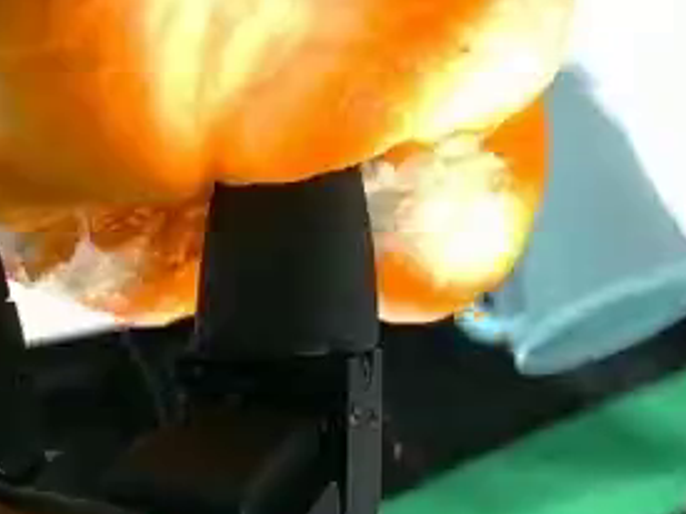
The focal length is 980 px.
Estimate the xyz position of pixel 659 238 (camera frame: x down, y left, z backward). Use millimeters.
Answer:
(-6, -111, -361)

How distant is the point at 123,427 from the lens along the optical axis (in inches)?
28.32

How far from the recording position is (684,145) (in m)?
0.510

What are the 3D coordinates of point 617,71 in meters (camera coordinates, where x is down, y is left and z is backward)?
(-0.074, -0.109, -0.412)

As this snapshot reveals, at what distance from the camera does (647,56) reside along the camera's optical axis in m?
0.412

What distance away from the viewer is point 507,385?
92.0 cm

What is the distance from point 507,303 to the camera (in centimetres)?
36.4

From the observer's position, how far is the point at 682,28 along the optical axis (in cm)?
40.2

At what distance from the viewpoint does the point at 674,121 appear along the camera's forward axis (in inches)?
18.77

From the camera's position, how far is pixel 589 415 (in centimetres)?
95.2

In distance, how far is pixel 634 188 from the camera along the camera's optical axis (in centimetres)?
37.1
